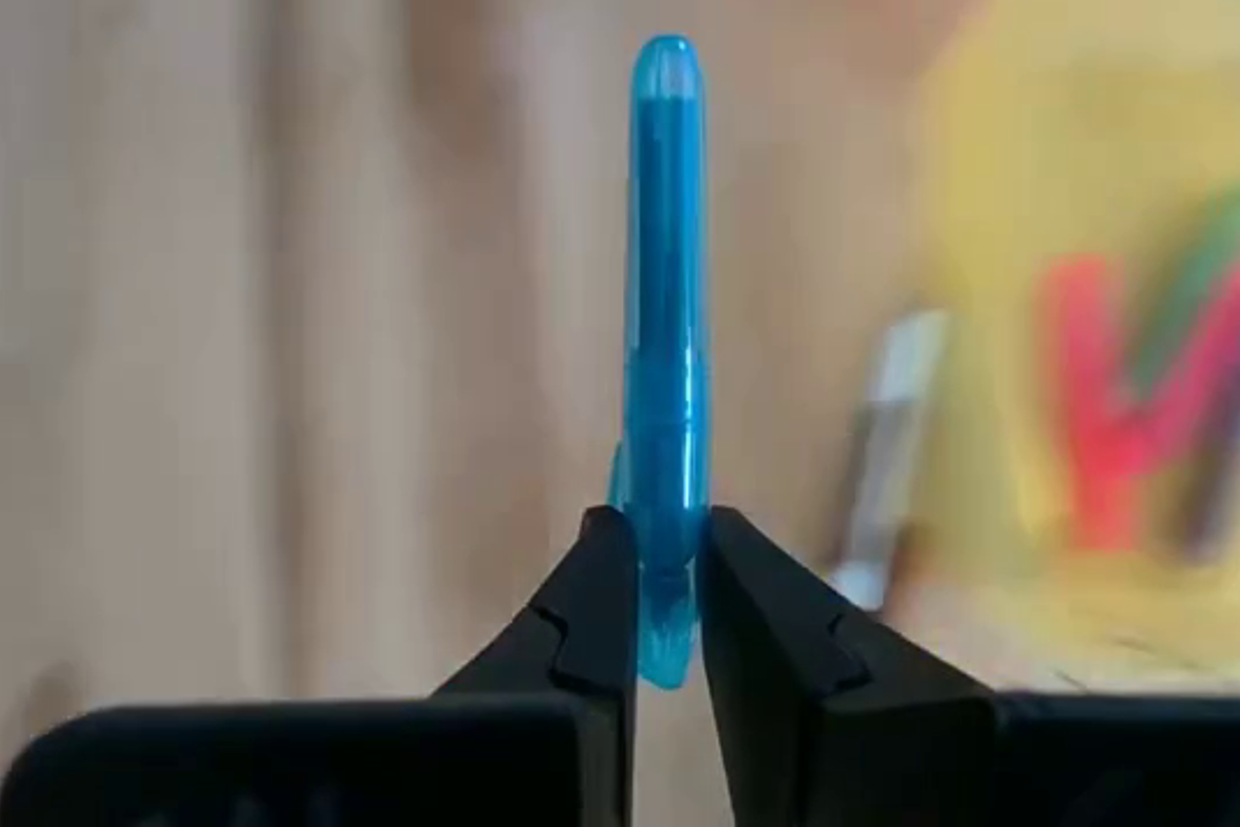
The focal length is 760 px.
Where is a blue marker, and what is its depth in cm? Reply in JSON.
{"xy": [661, 466], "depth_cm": 10.0}
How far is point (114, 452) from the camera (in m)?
0.218
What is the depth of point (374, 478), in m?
0.219
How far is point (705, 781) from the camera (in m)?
0.216
